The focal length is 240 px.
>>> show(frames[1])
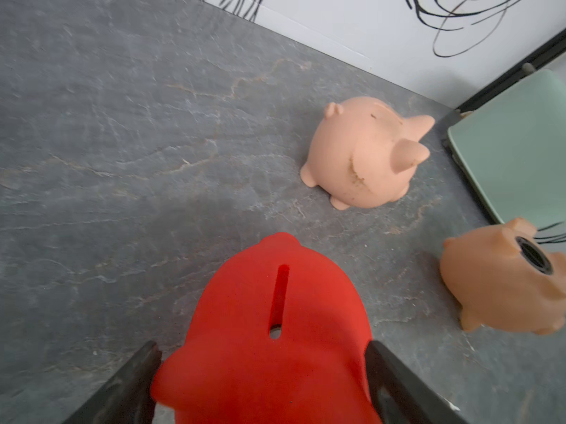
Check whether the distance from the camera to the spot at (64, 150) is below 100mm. no
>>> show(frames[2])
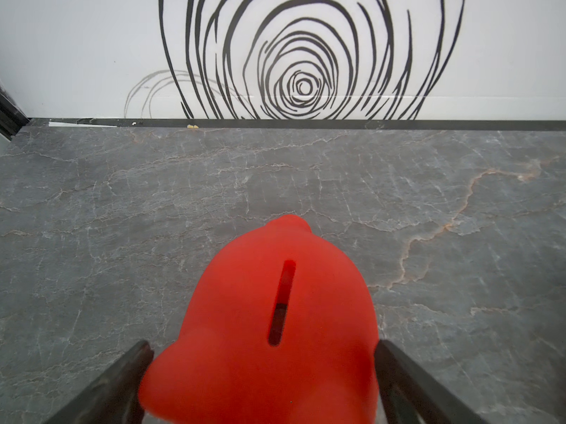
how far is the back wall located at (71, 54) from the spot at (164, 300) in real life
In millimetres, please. 314mm
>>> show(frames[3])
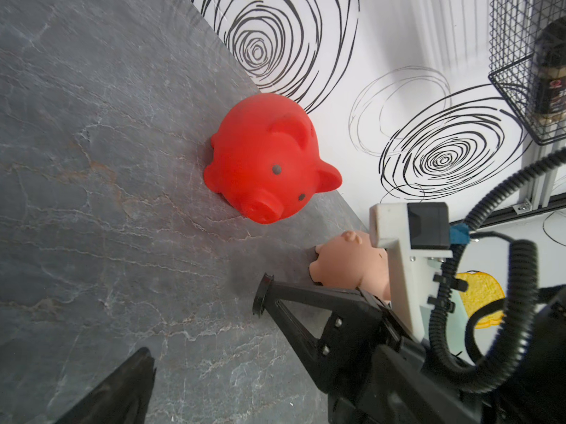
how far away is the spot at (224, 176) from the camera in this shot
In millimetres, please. 201mm
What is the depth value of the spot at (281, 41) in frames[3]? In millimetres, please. 401mm
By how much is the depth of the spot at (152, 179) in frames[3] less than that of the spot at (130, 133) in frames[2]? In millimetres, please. 107mm
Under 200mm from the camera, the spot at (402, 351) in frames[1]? no
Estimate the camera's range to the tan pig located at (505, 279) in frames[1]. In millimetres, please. 275mm
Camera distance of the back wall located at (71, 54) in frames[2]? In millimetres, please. 276mm
